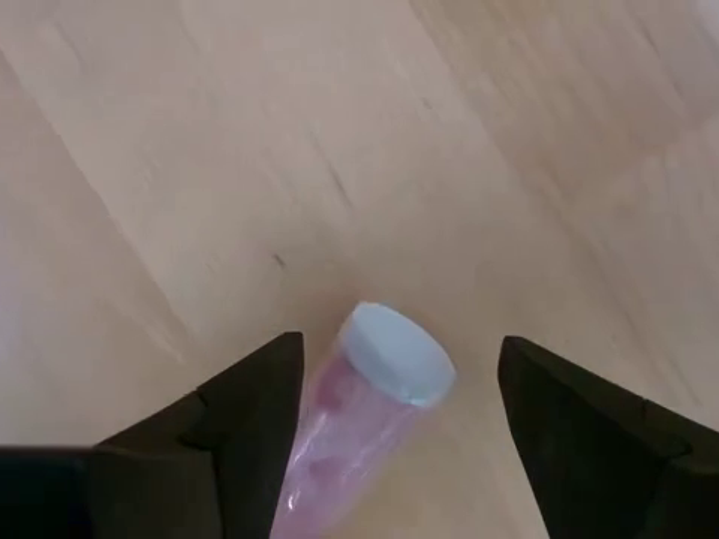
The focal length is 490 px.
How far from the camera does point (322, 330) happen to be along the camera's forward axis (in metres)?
0.124

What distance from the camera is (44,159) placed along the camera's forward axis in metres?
0.131

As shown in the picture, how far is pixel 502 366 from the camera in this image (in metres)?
0.104

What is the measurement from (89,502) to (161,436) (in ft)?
0.089

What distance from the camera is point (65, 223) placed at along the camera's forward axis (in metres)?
0.133

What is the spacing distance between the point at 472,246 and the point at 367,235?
0.082 ft

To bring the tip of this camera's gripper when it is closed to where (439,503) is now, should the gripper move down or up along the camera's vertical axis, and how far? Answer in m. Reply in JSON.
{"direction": "down", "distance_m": 0.041}

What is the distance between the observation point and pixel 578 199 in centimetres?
10.8

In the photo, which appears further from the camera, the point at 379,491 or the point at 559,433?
the point at 379,491

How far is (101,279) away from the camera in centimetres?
13.4

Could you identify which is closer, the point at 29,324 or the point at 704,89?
the point at 704,89

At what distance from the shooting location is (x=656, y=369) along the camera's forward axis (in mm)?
111

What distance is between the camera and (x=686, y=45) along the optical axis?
10.0 cm

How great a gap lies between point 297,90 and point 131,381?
0.092 m

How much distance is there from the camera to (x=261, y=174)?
0.121 m

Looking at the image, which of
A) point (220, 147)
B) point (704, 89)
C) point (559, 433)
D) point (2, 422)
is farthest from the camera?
point (2, 422)

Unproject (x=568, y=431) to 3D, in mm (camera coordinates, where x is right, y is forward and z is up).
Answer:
(34, 77, -26)

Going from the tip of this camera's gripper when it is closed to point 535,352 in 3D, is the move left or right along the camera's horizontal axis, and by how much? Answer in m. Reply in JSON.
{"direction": "right", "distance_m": 0.024}

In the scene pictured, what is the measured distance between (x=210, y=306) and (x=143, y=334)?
0.89 inches

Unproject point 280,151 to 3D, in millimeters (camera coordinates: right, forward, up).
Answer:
(-19, 119, 29)

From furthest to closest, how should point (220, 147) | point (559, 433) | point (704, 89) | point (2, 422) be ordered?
point (2, 422), point (220, 147), point (704, 89), point (559, 433)

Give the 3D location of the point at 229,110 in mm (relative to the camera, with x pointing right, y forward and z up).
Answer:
(-32, 120, 39)

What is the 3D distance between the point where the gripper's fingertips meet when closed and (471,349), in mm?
19

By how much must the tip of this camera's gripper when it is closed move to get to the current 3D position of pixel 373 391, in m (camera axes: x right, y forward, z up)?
(-0.007, 0.012, -0.010)

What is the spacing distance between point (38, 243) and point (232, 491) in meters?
0.109

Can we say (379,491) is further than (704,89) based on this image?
Yes

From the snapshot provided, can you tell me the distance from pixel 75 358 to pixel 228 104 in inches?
3.36
